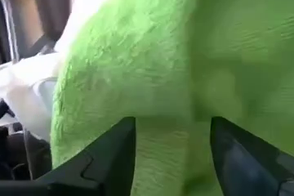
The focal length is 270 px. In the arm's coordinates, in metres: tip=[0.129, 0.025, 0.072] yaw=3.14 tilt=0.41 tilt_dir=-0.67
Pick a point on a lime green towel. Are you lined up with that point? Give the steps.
Lime green towel: pixel (256, 57)
Where the gripper would land: (179, 126)
Offset right in the picture ~ 0.031 m
Offset up in the picture ~ 0.030 m
Picture right, in the arm's axes = (cos(yaw), sin(yaw)) = (cos(3.14), sin(3.14)) = (-1.000, 0.002)
Picture up, in the arm's axes = (-sin(yaw), cos(yaw)) = (-0.002, -1.000)
Move = offset right * picture right + offset up * picture up = 0.031 * (-1.000, 0.002) + 0.030 * (-0.002, -1.000) = (-0.031, -0.030) m
Goal = tip + move = (0.129, 0.025) + (-0.031, -0.030) = (0.098, -0.005) m
Length of the move = sqrt((-0.031)**2 + (-0.030)**2) = 0.043 m
Lined up (within 0.02 m)? 0.043 >= 0.02, so no
